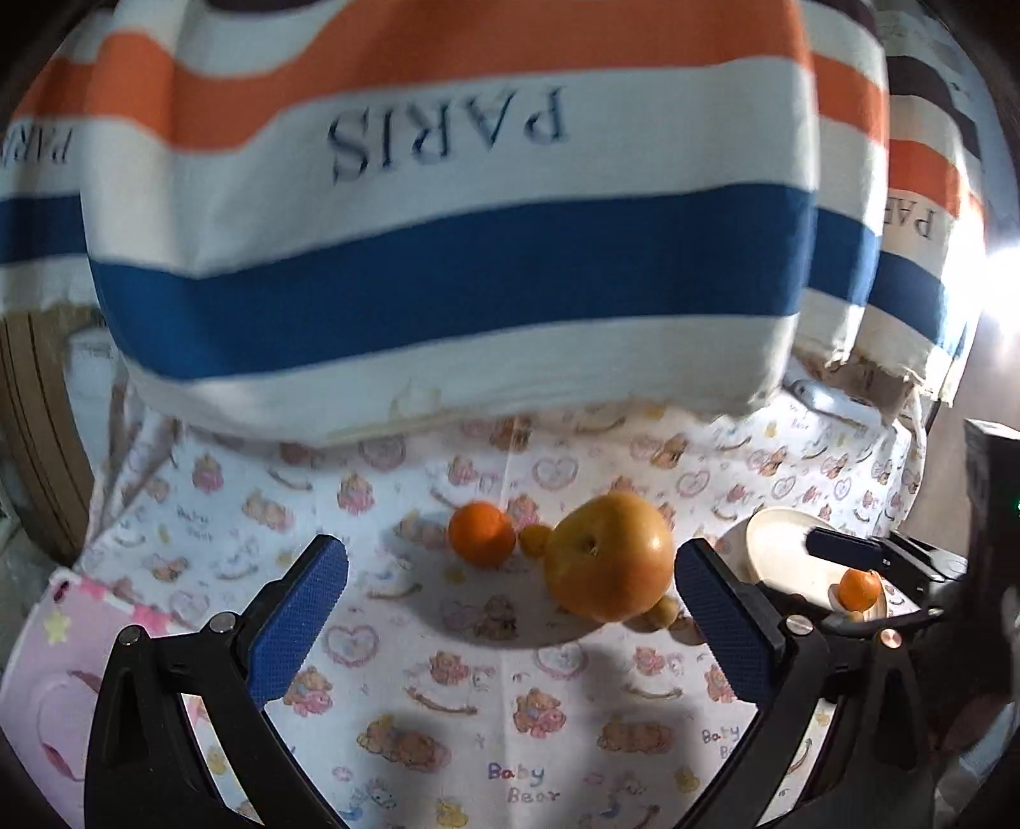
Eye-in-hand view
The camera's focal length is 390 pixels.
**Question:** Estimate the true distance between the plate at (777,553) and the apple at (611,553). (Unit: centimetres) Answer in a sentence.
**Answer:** A straight line from the plate at (777,553) to the apple at (611,553) would be 24.5 cm long.

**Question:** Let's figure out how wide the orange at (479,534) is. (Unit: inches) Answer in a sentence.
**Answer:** A gripper closing on the orange at (479,534) needs an opening of about 2.0 in.

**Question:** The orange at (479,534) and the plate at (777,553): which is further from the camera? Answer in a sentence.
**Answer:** Measured from the camera, the farther of the orange at (479,534) and the plate at (777,553) is the plate.

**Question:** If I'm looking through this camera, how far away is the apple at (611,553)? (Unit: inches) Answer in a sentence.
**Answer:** In this image, the depth of the apple at (611,553) is roughly 8.2 in.

